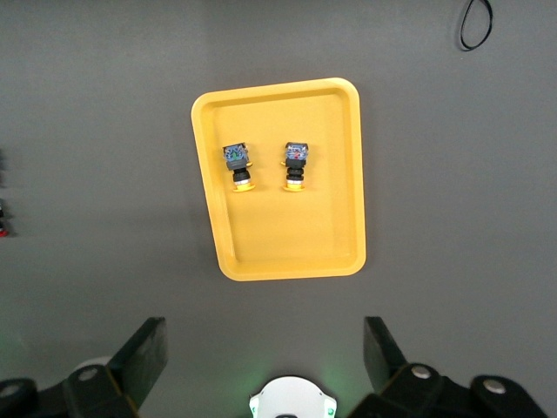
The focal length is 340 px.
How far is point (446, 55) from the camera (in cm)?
50.1
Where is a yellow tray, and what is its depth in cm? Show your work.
Position in the image: (273, 232)
Edge pixels: (272, 85), (292, 278)
Size in the image = sqrt((292 - 272)^2 + (278 - 85)^2) = 194 px
Actual size ≈ 33.0 cm
Depth = focal length * actual size / size in the image = 340 * 33.0 / 194 = 57.8 cm
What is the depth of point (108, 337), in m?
0.734
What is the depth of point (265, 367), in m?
0.718
